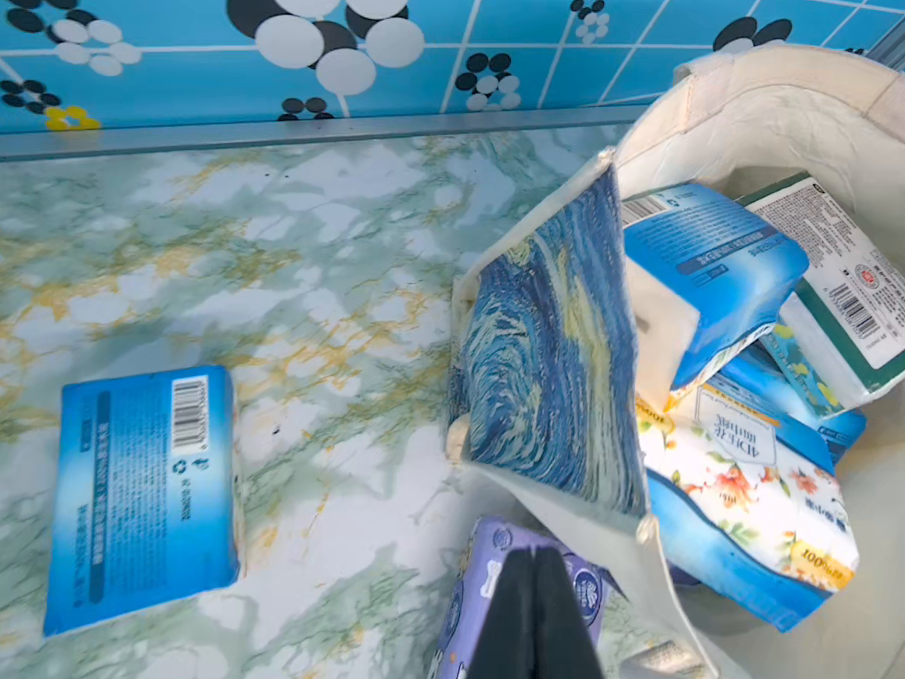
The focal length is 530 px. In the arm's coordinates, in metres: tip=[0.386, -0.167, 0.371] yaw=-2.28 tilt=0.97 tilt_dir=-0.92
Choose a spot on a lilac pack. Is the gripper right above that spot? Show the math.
Lilac pack: pixel (461, 636)
Spot straight below the gripper: (386, 568)
Error right in the picture: about -0.015 m, after correcting for the viewing angle (in raw pixels, the point is right of the landing spot)
Error up in the picture: about -0.007 m
Picture right, in the arm's axes = (cos(yaw), sin(yaw)) = (cos(-2.28), sin(-2.28)) = (-0.651, -0.759)
Picture up, in the arm's axes = (-sin(yaw), cos(yaw)) = (0.759, -0.651)
Move = error right * picture right + error up * picture up = -0.015 * (-0.651, -0.759) + (-0.007) * (0.759, -0.651) = (0.004, 0.016) m
Goal = tip + move = (0.386, -0.167) + (0.004, 0.016) = (0.390, -0.151) m
Length of the move = sqrt(0.004^2 + 0.016^2) = 0.016 m
Lined up (within 0.02 m)? 0.016 < 0.02, so yes
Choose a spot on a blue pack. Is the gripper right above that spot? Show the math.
Blue pack: pixel (145, 496)
Spot straight below the gripper: (386, 568)
Error right in the picture: about -0.153 m
Error up in the picture: about 0.036 m
Picture right, in the arm's axes = (cos(yaw), sin(yaw)) = (cos(-2.28), sin(-2.28)) = (-0.651, -0.759)
Picture up, in the arm's axes = (-sin(yaw), cos(yaw)) = (0.759, -0.651)
Move = error right * picture right + error up * picture up = -0.153 * (-0.651, -0.759) + 0.036 * (0.759, -0.651) = (0.127, 0.093) m
Goal = tip + move = (0.386, -0.167) + (0.127, 0.093) = (0.513, -0.074) m
Length of the move = sqrt(0.127^2 + 0.093^2) = 0.157 m
Lined up (within 0.02 m)? 0.157 >= 0.02, so no
